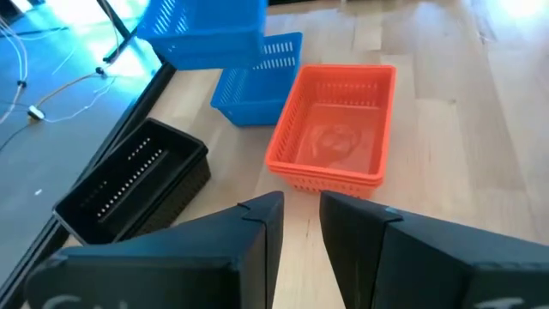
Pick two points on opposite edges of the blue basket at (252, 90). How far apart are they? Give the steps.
Actual size ≈ 15.1 cm
Opposite edges: (238, 125), (274, 35)
Size in the image = √((274 − 238)² + (125 − 35)²) = 97 px
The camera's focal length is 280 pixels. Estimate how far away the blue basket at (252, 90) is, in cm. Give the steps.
Distance = focal length × actual size / size in the image = 280 × 15.1 / 97 = 43.6 cm
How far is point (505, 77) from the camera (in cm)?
36.7
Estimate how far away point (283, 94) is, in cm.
42.8
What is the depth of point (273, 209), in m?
0.080
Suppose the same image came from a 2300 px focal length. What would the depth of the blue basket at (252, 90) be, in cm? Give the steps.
Distance = focal length × actual size / size in the image = 2300 × 15.1 / 97 = 358.0 cm
